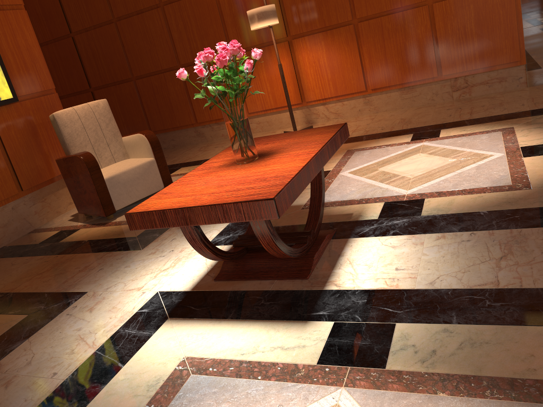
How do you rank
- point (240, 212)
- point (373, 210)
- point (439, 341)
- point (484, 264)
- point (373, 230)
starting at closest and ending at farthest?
point (439, 341), point (240, 212), point (484, 264), point (373, 230), point (373, 210)

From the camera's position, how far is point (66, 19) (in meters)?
6.71

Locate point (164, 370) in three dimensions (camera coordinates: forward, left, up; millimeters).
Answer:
(1798, 411, -712)

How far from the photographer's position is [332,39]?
5395 millimetres

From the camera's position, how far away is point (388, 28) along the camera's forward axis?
5134 mm

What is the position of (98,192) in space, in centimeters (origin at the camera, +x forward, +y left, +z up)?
(389, 143, -7)

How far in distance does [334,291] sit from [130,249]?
167 cm

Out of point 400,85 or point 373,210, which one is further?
point 400,85

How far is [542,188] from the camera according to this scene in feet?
8.18

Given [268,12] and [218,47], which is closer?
[218,47]

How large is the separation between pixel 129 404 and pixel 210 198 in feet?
2.65

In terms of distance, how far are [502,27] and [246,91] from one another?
361 centimetres

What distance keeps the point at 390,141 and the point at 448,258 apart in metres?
2.24

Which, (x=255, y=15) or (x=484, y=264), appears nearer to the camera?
(x=484, y=264)

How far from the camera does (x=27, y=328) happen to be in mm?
2430

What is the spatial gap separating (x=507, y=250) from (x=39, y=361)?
6.90 ft

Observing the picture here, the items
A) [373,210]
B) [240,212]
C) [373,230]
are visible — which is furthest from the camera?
[373,210]

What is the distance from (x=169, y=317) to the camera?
7.13 feet

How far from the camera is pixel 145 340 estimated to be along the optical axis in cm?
204

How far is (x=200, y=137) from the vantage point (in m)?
6.60

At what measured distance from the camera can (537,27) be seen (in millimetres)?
4653

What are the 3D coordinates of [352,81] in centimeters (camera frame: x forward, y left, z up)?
(548, -94, 120)

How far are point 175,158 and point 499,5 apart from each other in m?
4.00
